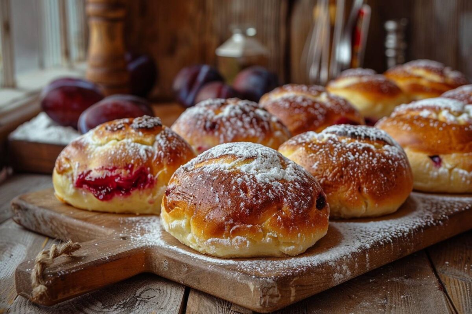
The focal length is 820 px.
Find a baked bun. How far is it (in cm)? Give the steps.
Location: (244, 204)
Endpoints: (163, 197), (328, 210)
Span in pixels = √((328 - 163)² + (210 - 197)²) = 166 px
Real span ≈ 10.0 cm
Depth = focal length · real span / span in pixels = 820 · 10.0 / 166 = 49.4 cm
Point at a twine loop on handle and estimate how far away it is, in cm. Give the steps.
Location: (45, 263)
Endpoints: (31, 300), (68, 240)
Span in pixels = √((68 - 31)² + (300 - 240)²) = 70 px
Real span ≈ 4.0 cm
Depth = focal length · real span / span in pixels = 820 · 4.0 / 70 = 46.9 cm
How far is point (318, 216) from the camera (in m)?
0.51
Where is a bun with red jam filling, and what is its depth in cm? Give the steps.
Location: (120, 167)
Endpoints: (54, 186), (189, 146)
Span in pixels = √((189 - 54)² + (186 - 146)²) = 141 px
Real span ≈ 9.8 cm
Depth = focal length · real span / span in pixels = 820 · 9.8 / 141 = 57.0 cm
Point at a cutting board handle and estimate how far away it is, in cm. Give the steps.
Location: (84, 269)
Endpoints: (16, 290), (144, 251)
Span in pixels = √((144 - 16)² + (290 - 251)²) = 134 px
Real span ≈ 7.8 cm
Depth = focal length · real span / span in pixels = 820 · 7.8 / 134 = 47.7 cm
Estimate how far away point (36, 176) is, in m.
0.74
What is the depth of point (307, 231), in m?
0.50
